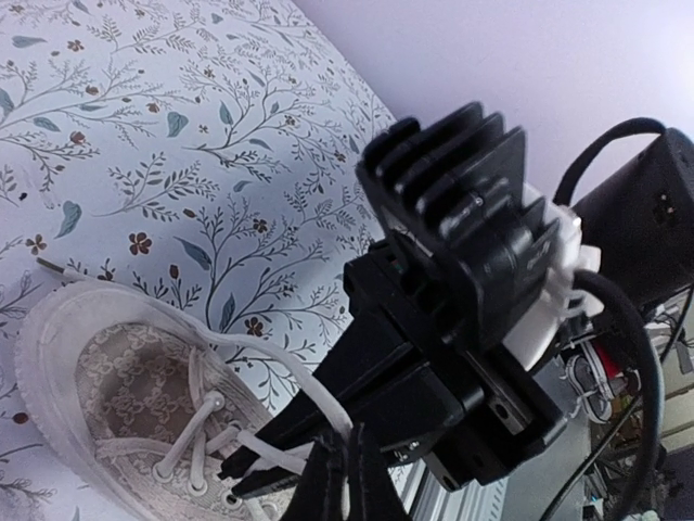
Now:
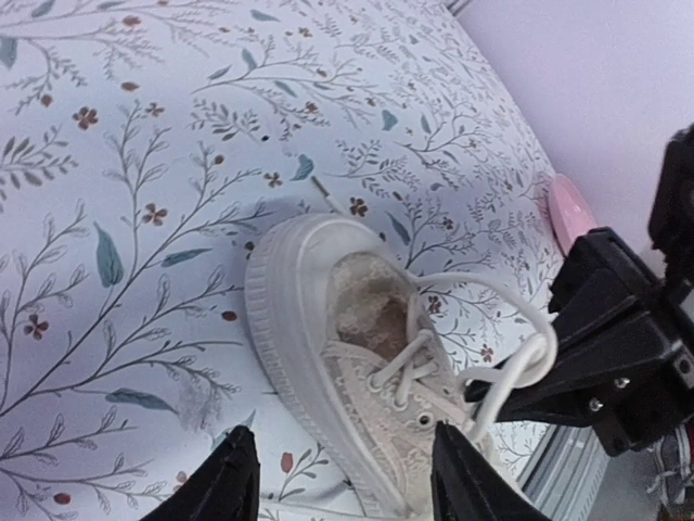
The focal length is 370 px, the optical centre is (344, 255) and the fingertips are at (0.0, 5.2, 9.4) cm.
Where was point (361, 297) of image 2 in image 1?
[133, 371]
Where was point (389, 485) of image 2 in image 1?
out of view
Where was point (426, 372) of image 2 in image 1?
[224, 442]
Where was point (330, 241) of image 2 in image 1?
[69, 327]
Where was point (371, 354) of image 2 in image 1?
[150, 441]
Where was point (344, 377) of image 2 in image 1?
[125, 476]
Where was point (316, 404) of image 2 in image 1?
[116, 502]
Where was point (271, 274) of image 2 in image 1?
[26, 377]
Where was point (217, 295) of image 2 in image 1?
[3, 399]
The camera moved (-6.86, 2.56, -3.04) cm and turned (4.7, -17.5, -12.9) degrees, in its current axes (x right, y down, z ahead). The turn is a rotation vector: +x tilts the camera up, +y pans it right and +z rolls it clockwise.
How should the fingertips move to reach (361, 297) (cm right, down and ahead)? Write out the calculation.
Match in image 1: (133, 371)
Lens distortion: too large to triangulate
Depth by eye: about 19.5 cm
Right of the camera = (x - centre x) * depth / focal length = (361 - 344) * 19.5 / 370 = 0.9 cm
Down from the camera = (y - centre y) * depth / focal length = (297 - 255) * 19.5 / 370 = 2.2 cm
From the fingertips = (right, down, depth) - fingertips = (0.9, 2.2, 19.5) - (0.0, 5.2, 9.4) = (0.9, -3.0, 10.1) cm
Would closing now pinch that exact spot? no
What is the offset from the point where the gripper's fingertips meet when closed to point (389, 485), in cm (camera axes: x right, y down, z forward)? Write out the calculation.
Match in image 1: out of view, so can't triangulate
Depth by eye: about 15.4 cm
Right of the camera: about 2.2 cm
Down from the camera: about 11.1 cm
From the fingertips = (right, down, depth) - fingertips = (2.2, 11.1, 15.4) - (0.0, 5.2, 9.4) = (2.2, 5.9, 6.0) cm
Would closing now pinch that exact spot? no
